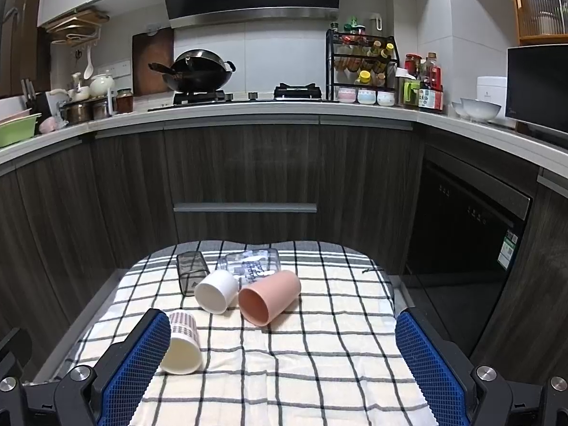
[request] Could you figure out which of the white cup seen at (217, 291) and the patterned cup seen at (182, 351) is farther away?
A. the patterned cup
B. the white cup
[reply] B.
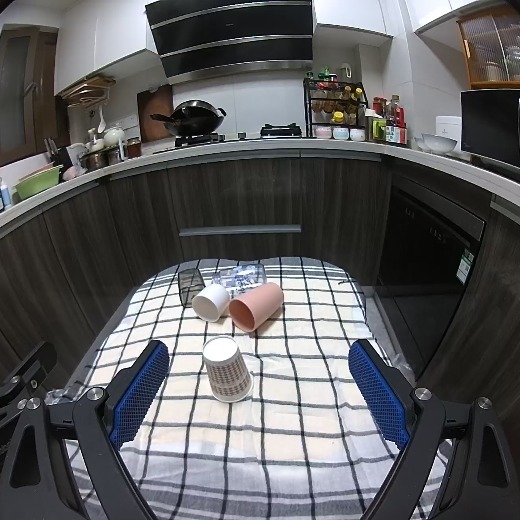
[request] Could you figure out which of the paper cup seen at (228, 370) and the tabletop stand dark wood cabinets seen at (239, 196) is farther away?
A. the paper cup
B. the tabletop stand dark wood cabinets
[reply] B.
